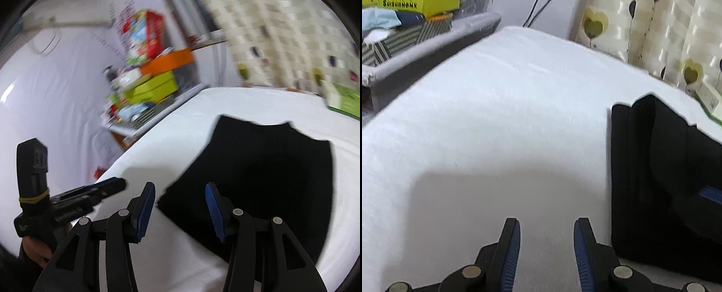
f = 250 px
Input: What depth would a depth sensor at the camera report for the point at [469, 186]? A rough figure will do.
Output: 0.16 metres.
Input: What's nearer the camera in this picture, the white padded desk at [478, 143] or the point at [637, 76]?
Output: The white padded desk at [478, 143].
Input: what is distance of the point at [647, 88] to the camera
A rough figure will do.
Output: 0.42 metres.
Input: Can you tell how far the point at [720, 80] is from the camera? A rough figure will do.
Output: 0.53 metres.
